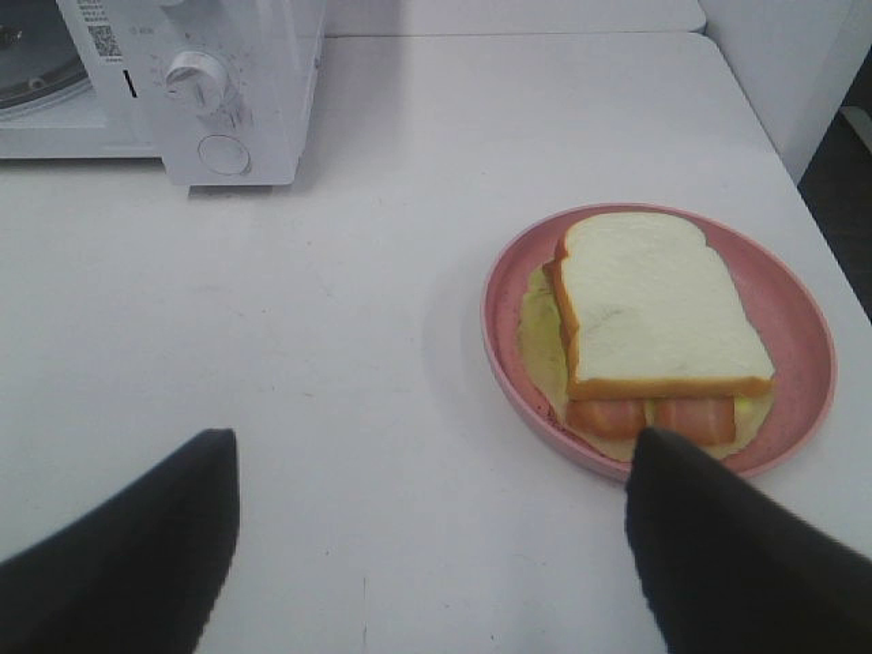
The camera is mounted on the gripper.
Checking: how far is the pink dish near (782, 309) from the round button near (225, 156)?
15.5 in
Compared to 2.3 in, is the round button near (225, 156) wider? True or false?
False
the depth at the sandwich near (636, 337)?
15.0 in
